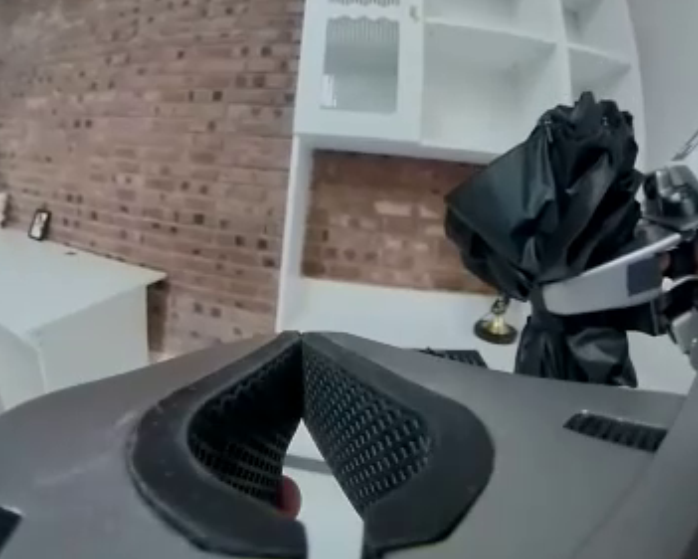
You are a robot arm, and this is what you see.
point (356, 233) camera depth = 103.0 centimetres
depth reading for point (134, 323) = 94.8 centimetres
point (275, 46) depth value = 82.3 centimetres
